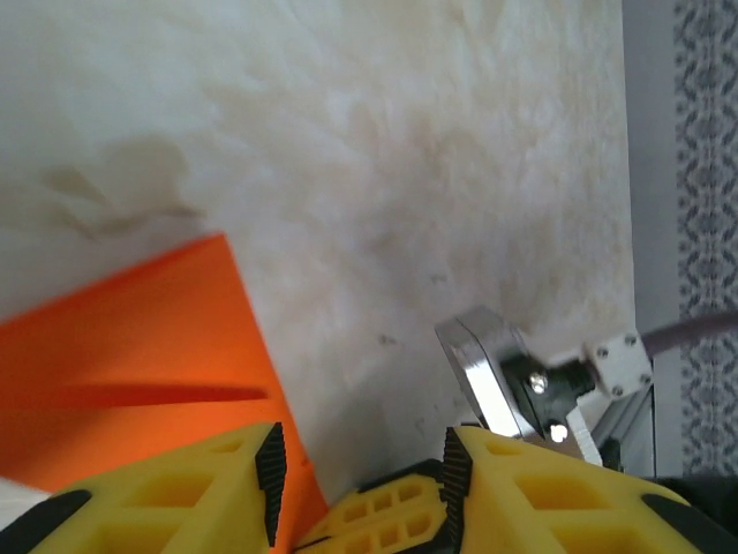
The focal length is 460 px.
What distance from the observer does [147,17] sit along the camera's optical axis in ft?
0.440

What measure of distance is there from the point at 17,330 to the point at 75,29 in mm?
81

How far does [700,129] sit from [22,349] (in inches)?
28.07

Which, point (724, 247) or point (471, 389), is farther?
point (724, 247)

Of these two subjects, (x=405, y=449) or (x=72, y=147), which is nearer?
(x=72, y=147)

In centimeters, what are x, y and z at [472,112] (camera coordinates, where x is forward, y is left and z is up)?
(27.3, -6.7, 10.2)

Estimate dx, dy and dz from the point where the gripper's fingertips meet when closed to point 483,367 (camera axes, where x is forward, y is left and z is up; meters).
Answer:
(0.058, -0.040, 0.005)

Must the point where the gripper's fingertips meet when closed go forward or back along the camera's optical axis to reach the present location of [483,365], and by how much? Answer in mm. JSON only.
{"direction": "forward", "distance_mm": 58}

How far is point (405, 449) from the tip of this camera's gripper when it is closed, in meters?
0.148

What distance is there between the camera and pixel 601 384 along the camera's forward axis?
14.2 cm

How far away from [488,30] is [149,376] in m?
0.282

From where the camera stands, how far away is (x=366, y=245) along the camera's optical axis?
20.6cm

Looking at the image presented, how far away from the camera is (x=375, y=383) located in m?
0.213

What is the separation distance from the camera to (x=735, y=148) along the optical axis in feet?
1.790

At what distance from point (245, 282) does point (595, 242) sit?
1.339 ft

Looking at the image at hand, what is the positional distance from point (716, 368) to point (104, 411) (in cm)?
73.7

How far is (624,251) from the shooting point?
542 millimetres

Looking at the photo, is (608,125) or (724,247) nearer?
(608,125)

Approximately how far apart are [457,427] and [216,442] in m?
0.045

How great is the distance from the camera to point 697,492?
17.4 cm

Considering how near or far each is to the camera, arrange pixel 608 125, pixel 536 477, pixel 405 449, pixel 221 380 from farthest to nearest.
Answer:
pixel 608 125
pixel 405 449
pixel 221 380
pixel 536 477

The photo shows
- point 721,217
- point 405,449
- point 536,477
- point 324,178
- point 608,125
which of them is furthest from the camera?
point 721,217

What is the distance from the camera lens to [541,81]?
1.150 ft

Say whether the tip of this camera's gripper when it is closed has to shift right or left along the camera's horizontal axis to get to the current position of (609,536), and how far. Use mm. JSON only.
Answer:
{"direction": "right", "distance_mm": 32}

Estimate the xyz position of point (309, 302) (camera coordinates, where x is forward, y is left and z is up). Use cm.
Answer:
(18.3, 2.1, -0.9)

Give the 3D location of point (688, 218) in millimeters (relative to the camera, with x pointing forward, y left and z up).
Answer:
(589, -430, 82)

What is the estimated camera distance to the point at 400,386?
0.743ft
